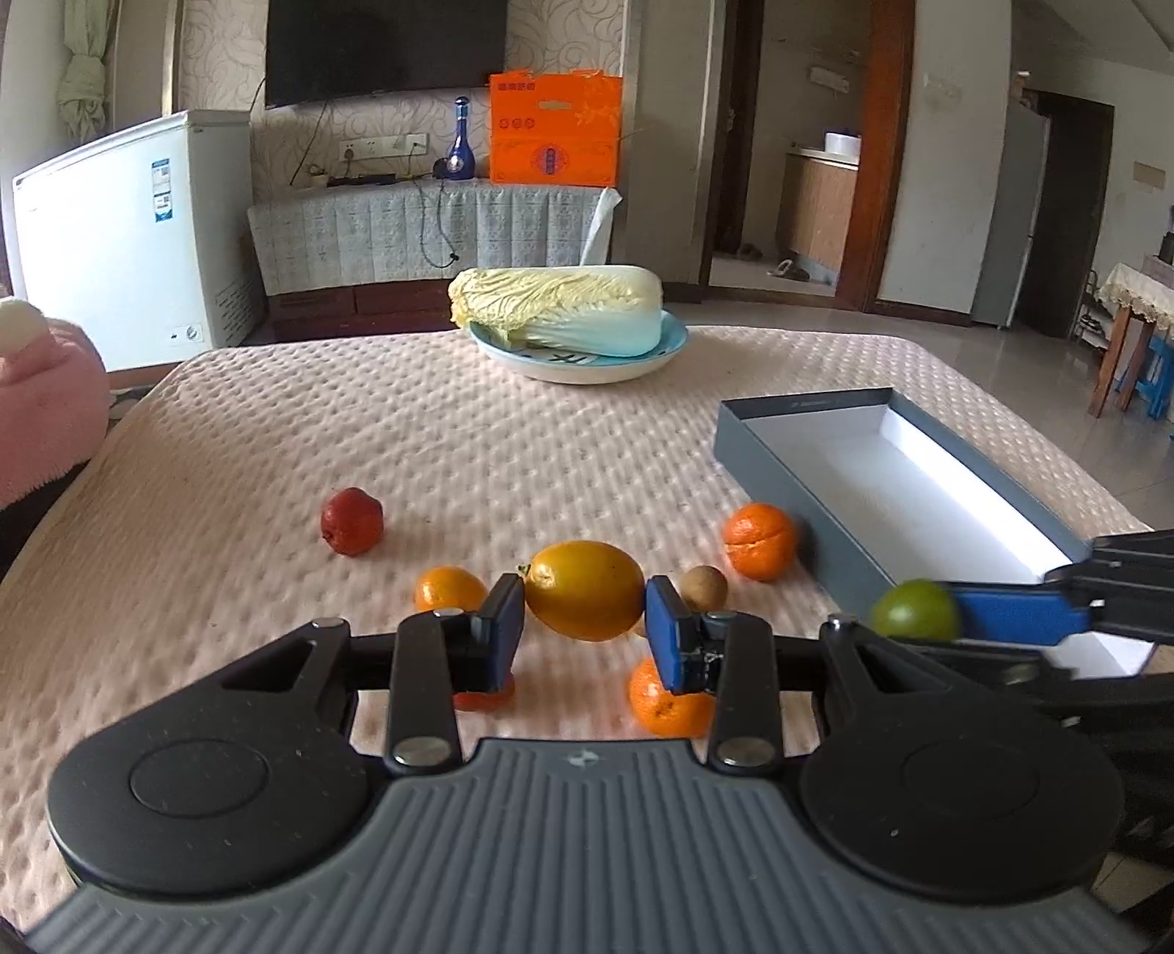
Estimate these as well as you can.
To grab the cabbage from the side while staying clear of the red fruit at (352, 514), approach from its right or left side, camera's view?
Right
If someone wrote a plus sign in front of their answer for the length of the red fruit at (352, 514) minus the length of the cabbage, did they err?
Yes
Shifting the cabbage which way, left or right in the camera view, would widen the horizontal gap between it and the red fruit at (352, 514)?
Right
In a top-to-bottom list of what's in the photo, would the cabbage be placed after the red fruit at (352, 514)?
No
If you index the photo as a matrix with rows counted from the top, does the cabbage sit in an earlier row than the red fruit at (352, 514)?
Yes
